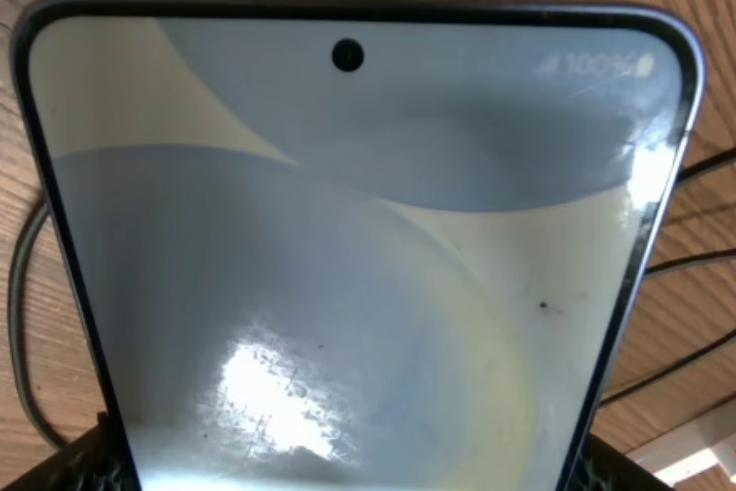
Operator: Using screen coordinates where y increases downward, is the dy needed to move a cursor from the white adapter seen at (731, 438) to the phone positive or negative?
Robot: Negative
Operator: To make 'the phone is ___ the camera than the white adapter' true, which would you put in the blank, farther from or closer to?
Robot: Closer to
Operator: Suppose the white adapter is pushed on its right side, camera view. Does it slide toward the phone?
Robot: Yes
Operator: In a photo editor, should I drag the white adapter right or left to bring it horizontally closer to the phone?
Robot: Left
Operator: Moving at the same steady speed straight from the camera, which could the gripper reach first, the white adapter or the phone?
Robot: The phone
